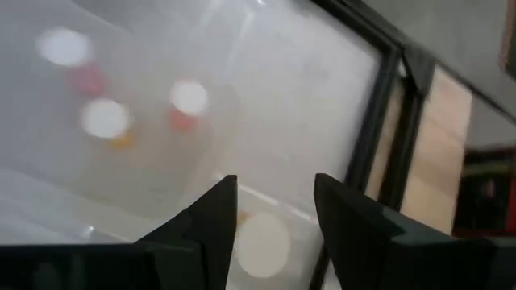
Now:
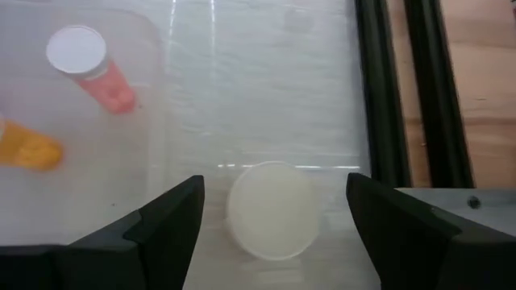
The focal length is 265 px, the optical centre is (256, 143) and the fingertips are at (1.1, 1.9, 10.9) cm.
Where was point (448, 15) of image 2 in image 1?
[419, 154]
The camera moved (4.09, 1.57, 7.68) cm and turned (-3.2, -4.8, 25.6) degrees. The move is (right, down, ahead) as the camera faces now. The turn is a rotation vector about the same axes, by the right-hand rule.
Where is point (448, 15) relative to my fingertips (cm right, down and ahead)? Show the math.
Same point in image 1: (419, 154)
Lens distortion: small
Corrected for the turn = (419, 154) rotated by (3.2, 4.8, -25.6) degrees = (436, 59)
Parallax in y = 59 − 15 = 44 px
Pixels from centre = 59 − 143 = -84 px
Depth = (focal length × move down − pixels from centre × move ahead) / parallax = (265 × 1.57 − (-84) × 7.68) / 44 = (416.05 − (-645.12)) / 44 = 1061.17 / 44 = 24.1 cm
Right of the camera ≈ 17.8 cm
Down from the camera ≈ -11.8 cm
From the fingertips = (right, down, depth) − fingertips = (17.8, -11.8, 24.1) − (1.1, 1.9, 10.9) = (16.7, -13.7, 13.2) cm
Would closing now pinch that exact spot? no
